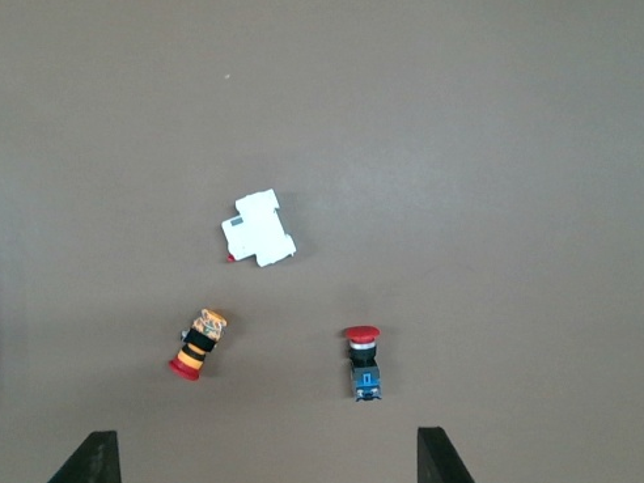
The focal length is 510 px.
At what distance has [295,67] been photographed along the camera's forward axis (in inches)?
22.91

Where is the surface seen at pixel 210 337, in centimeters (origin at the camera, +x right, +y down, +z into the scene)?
(-12.4, 10.6, 55.4)

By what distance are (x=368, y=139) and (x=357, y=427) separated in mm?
335

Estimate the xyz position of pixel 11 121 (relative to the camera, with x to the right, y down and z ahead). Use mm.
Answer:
(-359, -139, 569)

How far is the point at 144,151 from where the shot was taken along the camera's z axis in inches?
22.68

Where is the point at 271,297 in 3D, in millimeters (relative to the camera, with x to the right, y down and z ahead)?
(-59, 65, 584)

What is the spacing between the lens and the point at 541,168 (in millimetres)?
595

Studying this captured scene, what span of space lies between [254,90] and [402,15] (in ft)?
0.62

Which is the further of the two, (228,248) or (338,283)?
(338,283)

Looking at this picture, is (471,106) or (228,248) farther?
(471,106)

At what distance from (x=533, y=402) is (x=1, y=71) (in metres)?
0.73

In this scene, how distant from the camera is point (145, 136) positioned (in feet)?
1.89

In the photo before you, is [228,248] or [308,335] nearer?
[228,248]

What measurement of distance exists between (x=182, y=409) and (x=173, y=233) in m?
0.21

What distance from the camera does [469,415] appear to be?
0.60 metres

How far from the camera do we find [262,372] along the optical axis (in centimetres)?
58.5

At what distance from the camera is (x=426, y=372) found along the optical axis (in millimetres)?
593

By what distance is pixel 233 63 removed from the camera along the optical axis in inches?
22.79

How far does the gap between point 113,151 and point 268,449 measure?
392 mm

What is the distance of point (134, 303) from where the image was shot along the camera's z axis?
0.58 metres

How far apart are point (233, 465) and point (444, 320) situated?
0.986ft
